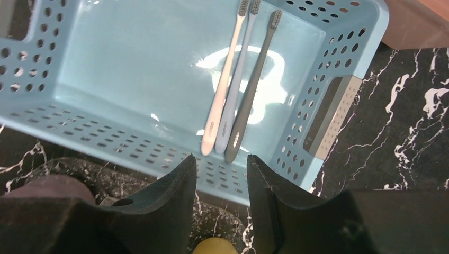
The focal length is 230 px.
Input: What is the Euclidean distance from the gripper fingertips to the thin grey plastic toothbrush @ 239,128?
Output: approx 130mm
